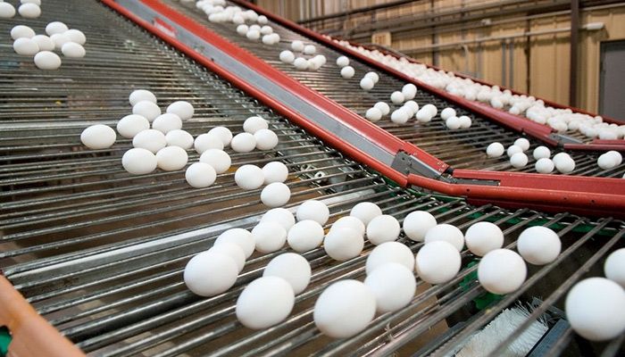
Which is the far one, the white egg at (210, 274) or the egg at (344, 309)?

white egg

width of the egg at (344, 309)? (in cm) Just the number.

4.4

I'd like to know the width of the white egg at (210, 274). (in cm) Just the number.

4.0

